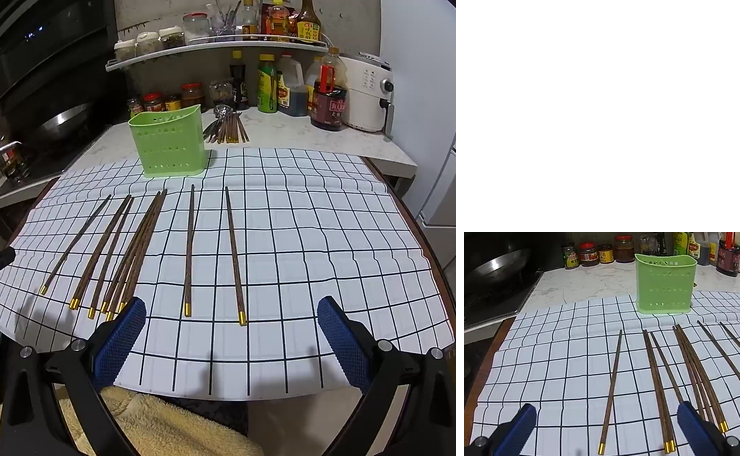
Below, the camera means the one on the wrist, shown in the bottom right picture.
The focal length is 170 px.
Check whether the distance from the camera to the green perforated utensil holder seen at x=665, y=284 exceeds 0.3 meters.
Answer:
Yes.
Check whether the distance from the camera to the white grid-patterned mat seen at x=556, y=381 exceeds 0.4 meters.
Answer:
No.
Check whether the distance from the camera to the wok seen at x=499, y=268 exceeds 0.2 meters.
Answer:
Yes.
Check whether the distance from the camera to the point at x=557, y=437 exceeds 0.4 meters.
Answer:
No.
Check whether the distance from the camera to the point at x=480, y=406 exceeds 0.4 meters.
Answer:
No.
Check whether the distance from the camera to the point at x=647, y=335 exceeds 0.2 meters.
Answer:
Yes.
